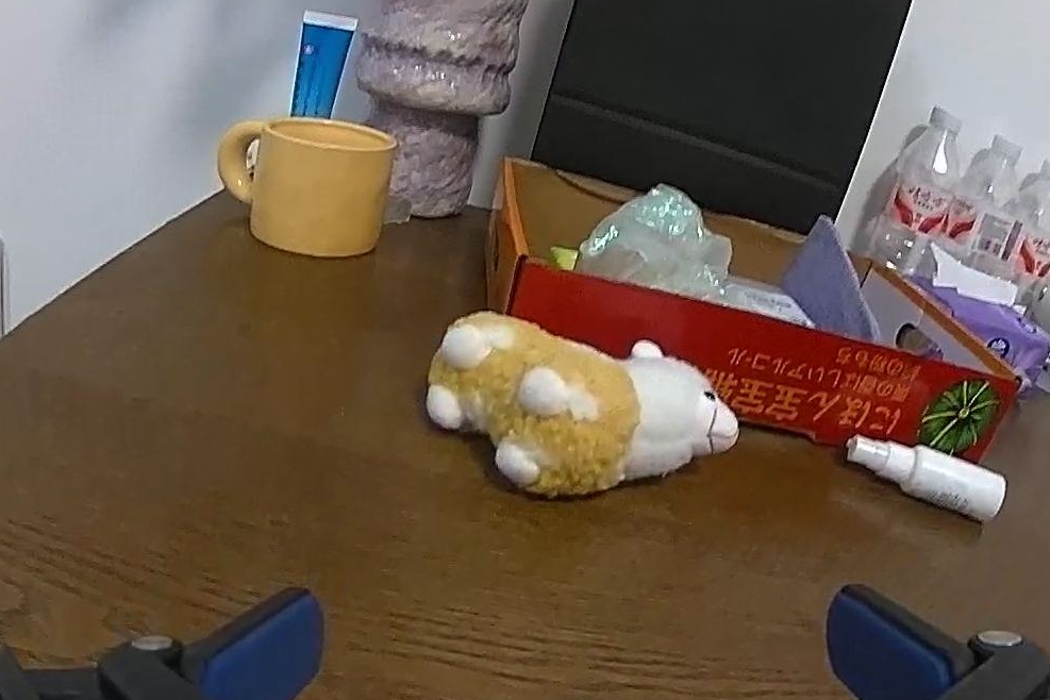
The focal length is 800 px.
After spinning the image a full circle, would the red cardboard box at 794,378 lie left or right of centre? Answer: right
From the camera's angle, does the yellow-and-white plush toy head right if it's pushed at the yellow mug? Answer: no
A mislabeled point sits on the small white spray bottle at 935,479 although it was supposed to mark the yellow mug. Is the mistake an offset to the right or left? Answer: right
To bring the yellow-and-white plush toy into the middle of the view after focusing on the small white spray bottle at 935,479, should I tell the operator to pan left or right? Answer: left
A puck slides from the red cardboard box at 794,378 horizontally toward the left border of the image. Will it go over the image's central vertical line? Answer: yes
